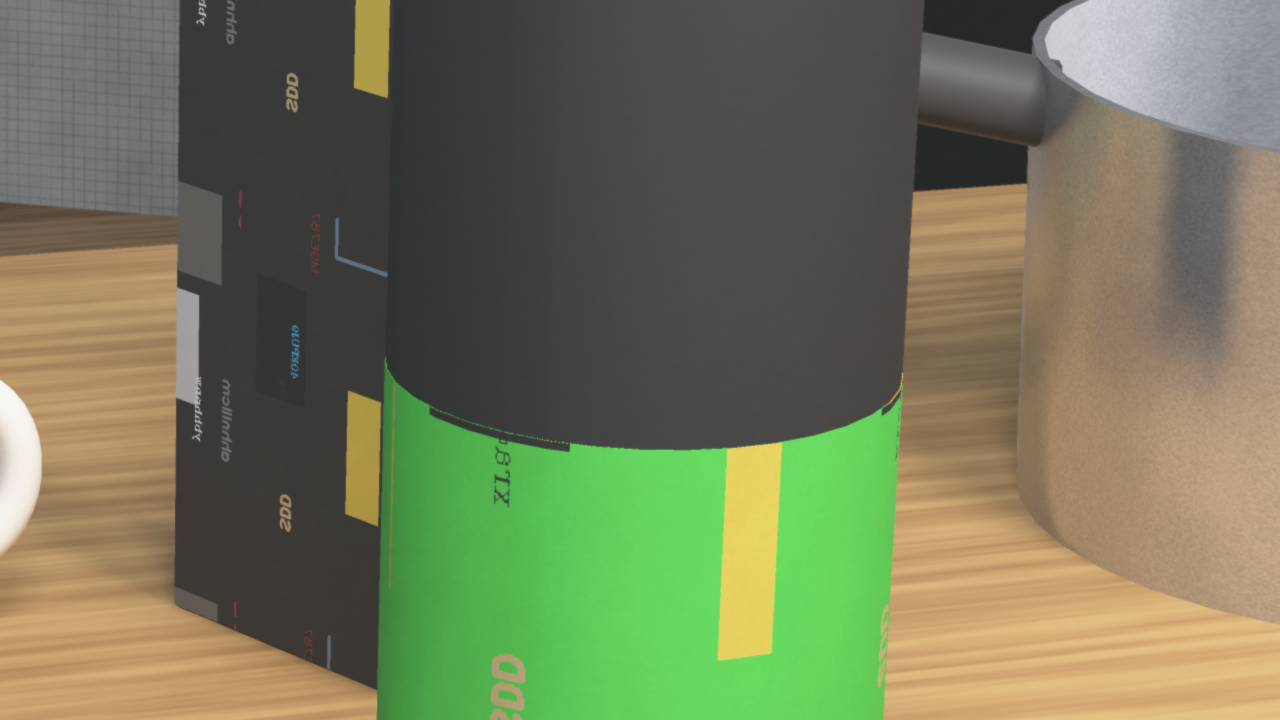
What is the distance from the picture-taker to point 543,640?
80.3 centimetres

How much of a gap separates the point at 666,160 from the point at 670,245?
0.046 ft

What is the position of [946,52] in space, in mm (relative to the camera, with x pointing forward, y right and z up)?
(1186, 74, 75)

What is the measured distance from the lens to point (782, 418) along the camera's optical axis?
79.4 cm

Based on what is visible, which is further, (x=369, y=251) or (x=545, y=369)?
(x=369, y=251)

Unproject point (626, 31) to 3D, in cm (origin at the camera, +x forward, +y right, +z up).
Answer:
(76.8, -0.2, 5.2)

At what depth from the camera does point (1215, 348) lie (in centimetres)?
114.3

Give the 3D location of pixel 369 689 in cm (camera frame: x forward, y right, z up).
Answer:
(109.5, -6.1, -7.4)

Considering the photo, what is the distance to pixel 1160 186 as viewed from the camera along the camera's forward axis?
1.143 m

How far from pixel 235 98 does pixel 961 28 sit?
107.4 cm

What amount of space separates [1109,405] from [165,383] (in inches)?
10.47

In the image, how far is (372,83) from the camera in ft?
3.456

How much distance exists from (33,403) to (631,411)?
50.9 centimetres

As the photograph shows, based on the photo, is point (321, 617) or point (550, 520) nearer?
point (550, 520)

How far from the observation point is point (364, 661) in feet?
3.592

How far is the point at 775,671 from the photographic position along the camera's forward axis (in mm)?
809

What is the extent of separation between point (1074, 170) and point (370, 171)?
19.7 cm

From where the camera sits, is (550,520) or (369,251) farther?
(369,251)

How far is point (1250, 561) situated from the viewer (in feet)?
3.785

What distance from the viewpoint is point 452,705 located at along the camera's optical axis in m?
0.816

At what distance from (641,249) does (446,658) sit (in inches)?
3.27
